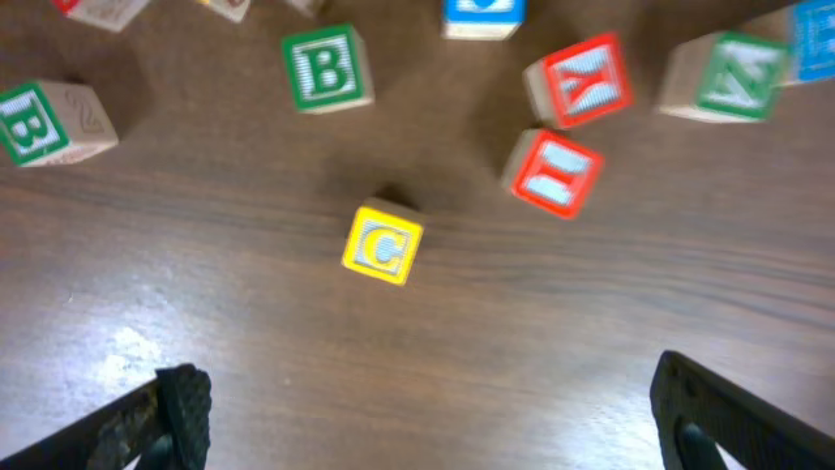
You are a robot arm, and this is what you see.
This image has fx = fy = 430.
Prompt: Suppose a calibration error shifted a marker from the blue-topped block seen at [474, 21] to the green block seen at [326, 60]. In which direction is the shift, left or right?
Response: left

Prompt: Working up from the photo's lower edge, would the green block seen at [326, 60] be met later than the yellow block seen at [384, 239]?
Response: yes

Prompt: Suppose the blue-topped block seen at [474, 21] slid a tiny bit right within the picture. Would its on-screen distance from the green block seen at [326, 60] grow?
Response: yes

